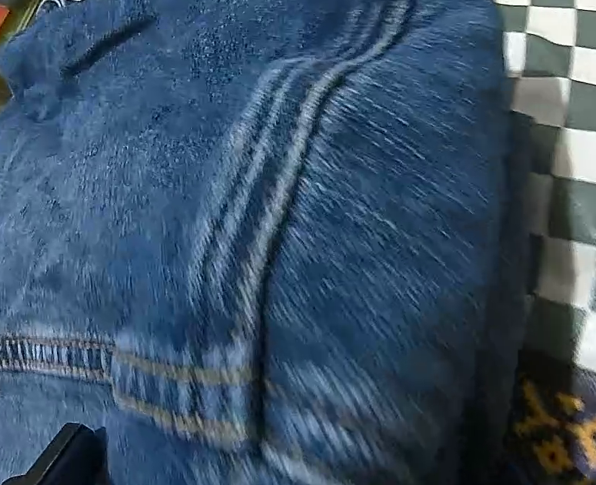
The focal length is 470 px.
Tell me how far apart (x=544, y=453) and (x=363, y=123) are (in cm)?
8.8

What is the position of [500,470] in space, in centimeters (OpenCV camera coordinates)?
(4.7, 5.1, 9.3)

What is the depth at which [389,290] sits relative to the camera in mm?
60

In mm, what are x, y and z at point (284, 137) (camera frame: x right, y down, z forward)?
(-2, -15, 67)

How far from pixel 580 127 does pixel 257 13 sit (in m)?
0.09

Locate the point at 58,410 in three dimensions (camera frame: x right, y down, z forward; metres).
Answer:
(-0.067, 0.046, 0.114)

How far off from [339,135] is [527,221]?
6.8cm

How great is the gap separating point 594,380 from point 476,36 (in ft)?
0.26

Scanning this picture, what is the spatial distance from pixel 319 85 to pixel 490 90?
3.2cm

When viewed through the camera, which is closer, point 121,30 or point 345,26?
point 345,26

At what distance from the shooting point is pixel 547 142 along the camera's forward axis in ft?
0.36

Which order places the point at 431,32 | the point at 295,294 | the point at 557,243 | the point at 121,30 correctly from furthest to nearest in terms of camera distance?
the point at 121,30 > the point at 557,243 > the point at 431,32 > the point at 295,294

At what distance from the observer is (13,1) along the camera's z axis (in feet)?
4.14

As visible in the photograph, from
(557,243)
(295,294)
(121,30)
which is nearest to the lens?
(295,294)

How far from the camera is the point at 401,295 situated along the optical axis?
6.0 cm

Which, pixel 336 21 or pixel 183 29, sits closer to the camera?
pixel 336 21

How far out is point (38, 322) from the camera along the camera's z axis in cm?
11.8

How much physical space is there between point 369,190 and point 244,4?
2.66 inches

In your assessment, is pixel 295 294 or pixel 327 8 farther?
pixel 327 8

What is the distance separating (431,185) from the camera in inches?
2.57

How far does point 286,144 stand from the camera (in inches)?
2.61

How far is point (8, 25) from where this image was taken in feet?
4.16

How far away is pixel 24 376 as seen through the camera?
0.407 feet
